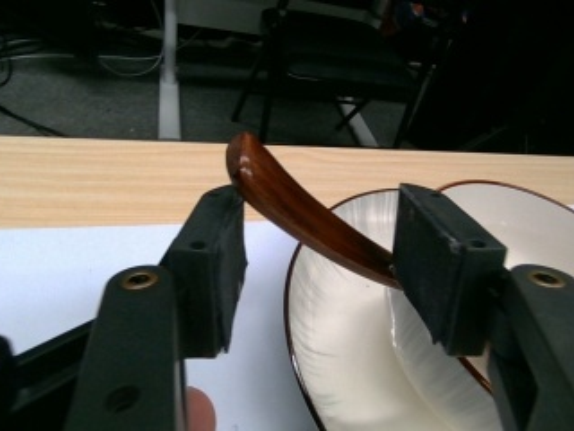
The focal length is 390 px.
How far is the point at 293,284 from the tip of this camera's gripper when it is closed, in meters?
0.06

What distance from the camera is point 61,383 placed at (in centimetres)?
6.3

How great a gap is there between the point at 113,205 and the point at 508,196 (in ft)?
0.72

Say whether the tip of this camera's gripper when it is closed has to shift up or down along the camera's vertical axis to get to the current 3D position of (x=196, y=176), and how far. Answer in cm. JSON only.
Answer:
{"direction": "up", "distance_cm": 2.9}

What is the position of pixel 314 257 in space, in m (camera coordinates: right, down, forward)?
(0.013, 0.020, 0.185)

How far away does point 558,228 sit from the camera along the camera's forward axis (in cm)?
17.4

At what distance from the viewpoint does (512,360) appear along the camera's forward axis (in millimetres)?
69

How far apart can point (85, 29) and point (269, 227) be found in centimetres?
130.8

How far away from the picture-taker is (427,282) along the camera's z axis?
3.35 inches

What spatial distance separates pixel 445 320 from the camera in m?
0.08

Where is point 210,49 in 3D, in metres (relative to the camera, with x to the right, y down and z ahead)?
(-0.346, -0.756, 1.779)

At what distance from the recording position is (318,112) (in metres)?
1.59

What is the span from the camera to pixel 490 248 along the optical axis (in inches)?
2.86

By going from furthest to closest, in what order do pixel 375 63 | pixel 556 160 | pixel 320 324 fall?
1. pixel 375 63
2. pixel 556 160
3. pixel 320 324

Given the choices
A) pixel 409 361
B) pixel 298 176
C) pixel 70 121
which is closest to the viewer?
pixel 409 361

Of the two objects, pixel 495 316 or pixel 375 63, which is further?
pixel 375 63

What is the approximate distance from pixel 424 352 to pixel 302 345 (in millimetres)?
50

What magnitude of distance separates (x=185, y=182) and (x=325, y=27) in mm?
1000

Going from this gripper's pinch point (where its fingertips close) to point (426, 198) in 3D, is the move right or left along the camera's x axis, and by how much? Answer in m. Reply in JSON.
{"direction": "right", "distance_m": 0.021}

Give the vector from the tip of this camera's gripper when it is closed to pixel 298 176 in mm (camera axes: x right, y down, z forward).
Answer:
(-3, -32, 191)

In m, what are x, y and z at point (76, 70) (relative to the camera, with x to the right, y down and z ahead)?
(-0.768, -0.527, 1.430)

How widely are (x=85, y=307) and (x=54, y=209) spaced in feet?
0.29

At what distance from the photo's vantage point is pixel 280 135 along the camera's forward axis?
4.632 ft

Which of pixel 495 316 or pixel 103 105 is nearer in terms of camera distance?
pixel 495 316

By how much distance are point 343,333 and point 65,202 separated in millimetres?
180

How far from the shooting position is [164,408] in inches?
1.87

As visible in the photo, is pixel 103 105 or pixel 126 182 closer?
pixel 126 182
